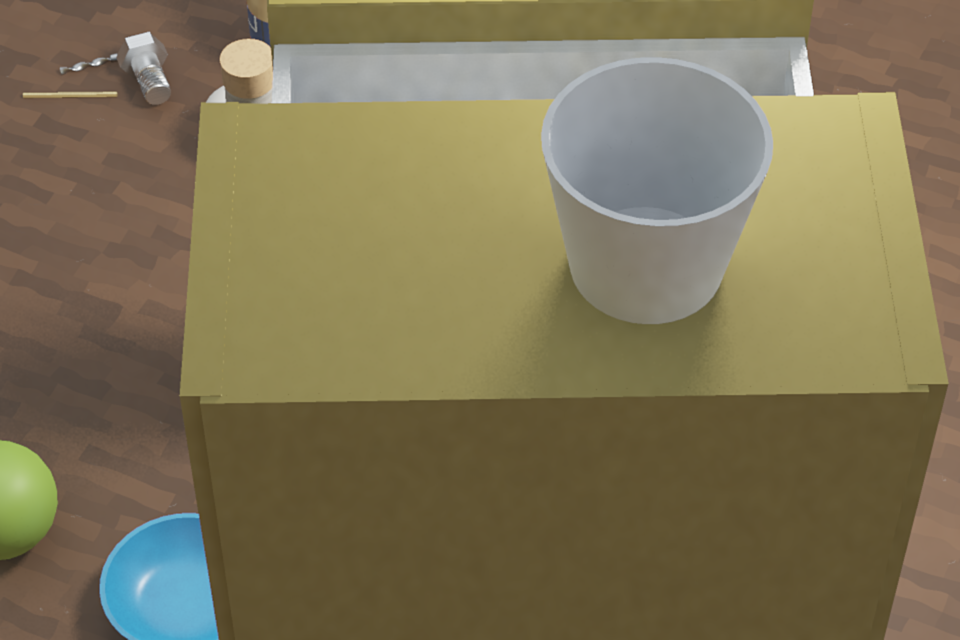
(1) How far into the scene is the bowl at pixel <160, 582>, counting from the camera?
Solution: 4.8 ft
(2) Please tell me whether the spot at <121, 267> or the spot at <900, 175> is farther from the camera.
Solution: the spot at <121, 267>
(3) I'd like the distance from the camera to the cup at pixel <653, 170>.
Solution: 3.3 ft
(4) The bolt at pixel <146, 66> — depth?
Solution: 5.6 ft
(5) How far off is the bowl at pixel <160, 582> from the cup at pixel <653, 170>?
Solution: 1.9 ft
